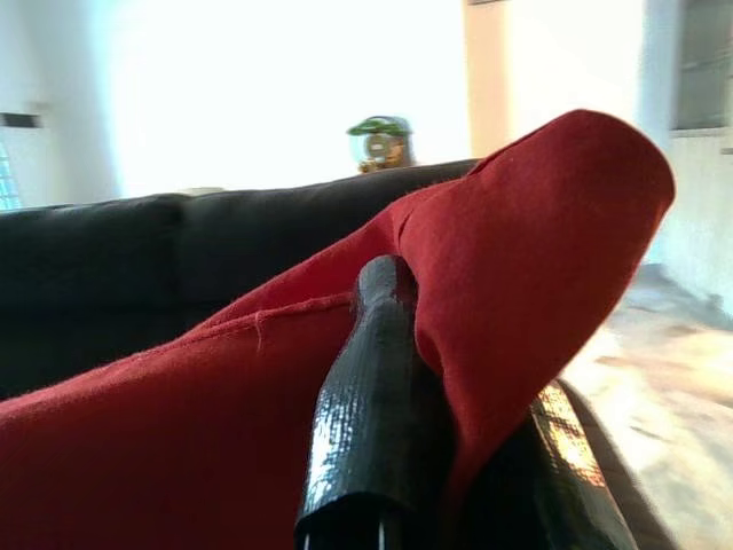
Say the depth of the point at column 146, row 356. Use cm. Leave out the unit.
10
The point at column 273, row 377 closer than 16 centimetres to the lens? Write 1 for yes and 0 for no.
1
Out of the point at column 175, row 201 and the point at column 135, row 382, which one is the farther away?
point at column 175, row 201
Compute the norm of the vector from the point at column 175, row 201 to the point at column 135, row 382. Use cm. Leave out the unit.
87
Distance of the point at column 140, row 356 from the lens? Use cm. Leave out the unit.
10
